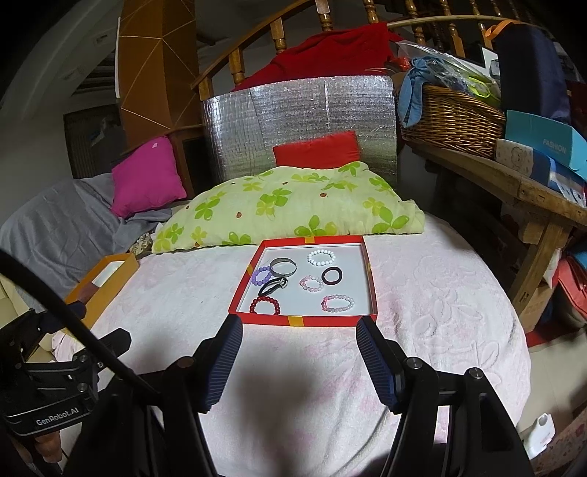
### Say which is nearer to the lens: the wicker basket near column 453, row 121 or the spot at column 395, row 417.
the spot at column 395, row 417

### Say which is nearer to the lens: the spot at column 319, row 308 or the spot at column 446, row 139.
the spot at column 319, row 308

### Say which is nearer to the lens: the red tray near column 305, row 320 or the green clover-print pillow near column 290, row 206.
the red tray

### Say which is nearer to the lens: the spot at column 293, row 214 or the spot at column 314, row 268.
the spot at column 314, row 268

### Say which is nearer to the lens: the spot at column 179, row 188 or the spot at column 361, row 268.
the spot at column 361, row 268

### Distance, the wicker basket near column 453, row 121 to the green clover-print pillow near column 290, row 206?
roughly 24.2 inches

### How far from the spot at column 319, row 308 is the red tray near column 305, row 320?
roughly 2.0 inches

